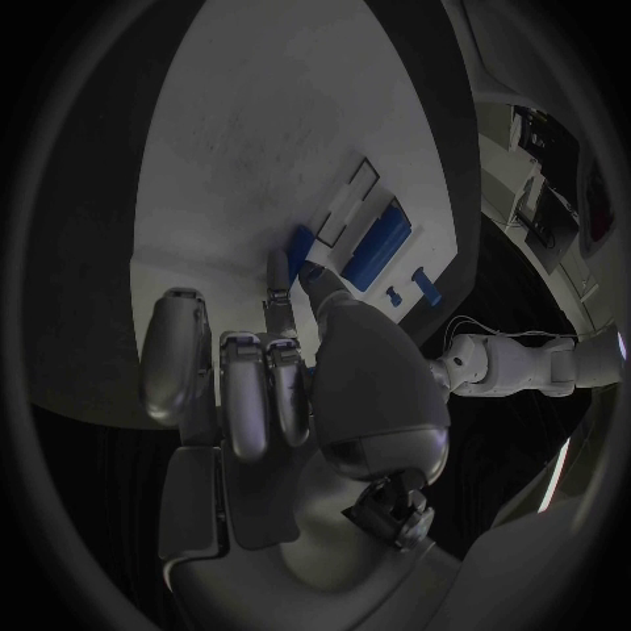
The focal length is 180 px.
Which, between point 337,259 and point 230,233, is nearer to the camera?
point 230,233

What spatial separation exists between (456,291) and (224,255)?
557mm

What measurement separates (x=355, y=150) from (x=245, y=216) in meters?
0.082

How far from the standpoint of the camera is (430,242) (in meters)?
0.195

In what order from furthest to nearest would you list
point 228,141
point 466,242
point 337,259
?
point 466,242 > point 337,259 > point 228,141

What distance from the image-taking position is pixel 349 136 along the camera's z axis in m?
0.090

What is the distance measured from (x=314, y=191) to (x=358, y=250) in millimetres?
51

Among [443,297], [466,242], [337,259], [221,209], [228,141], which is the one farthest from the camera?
[443,297]

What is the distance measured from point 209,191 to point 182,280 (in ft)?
0.180

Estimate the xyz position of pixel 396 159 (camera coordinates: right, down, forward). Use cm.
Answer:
(6.7, -9.9, 11.0)

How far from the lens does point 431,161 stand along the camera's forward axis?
0.119 metres

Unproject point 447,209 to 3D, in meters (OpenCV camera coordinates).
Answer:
(0.173, -0.107, 0.171)

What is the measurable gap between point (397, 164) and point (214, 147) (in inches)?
5.17

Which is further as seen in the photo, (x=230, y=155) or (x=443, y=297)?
(x=443, y=297)

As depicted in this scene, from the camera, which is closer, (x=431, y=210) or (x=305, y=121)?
(x=305, y=121)

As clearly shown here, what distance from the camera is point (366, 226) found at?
0.417 feet

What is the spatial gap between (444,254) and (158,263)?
1.172ft

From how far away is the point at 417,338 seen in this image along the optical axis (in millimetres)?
496

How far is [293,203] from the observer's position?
10.9 cm

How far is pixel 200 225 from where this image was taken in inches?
3.61

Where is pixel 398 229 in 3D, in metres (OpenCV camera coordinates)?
(0.066, -0.052, 0.119)

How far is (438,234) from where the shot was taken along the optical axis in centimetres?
19.4

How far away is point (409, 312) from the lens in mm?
319
